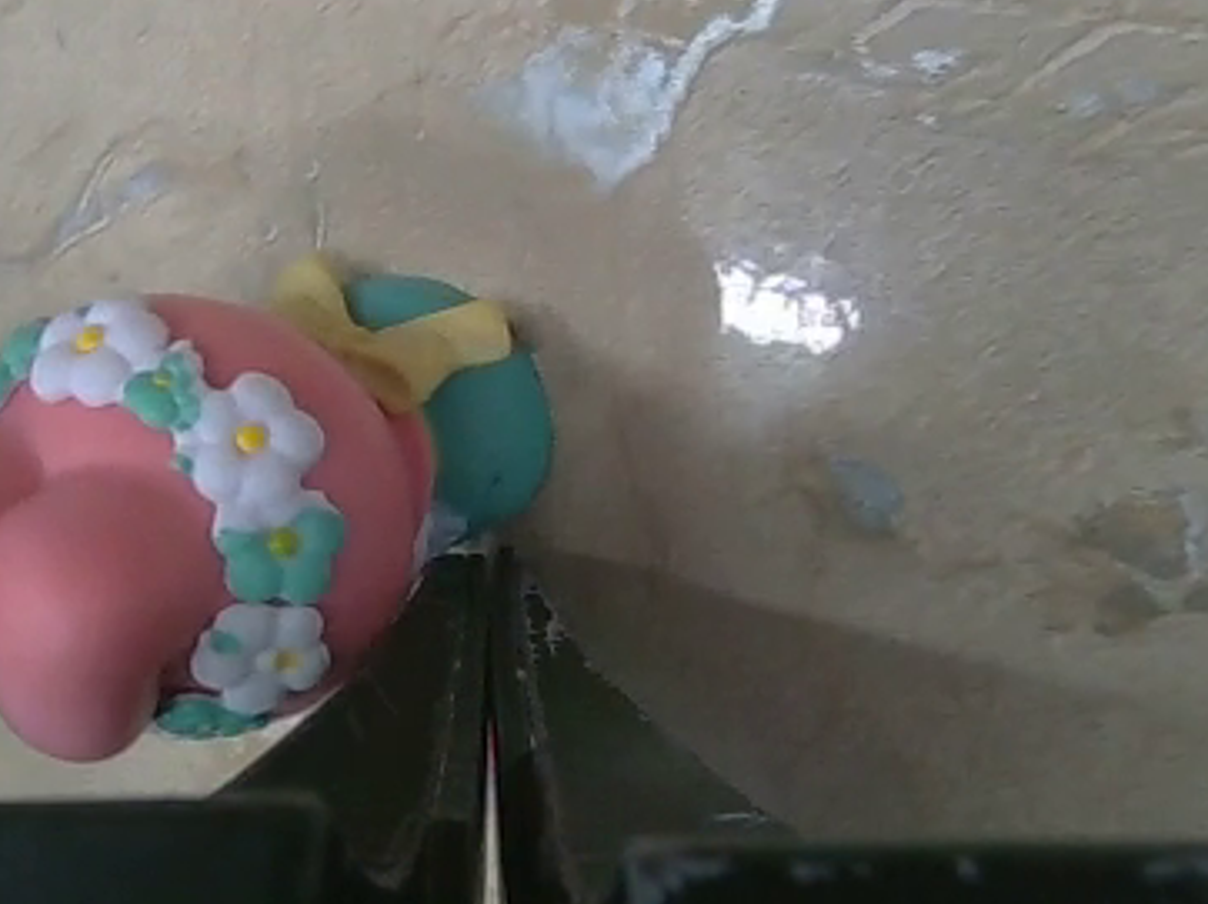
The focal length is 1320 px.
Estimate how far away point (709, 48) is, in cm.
12.4
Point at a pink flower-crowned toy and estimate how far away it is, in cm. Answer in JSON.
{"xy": [195, 542], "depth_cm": 10.5}
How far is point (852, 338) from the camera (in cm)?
12.5
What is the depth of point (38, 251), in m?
0.18
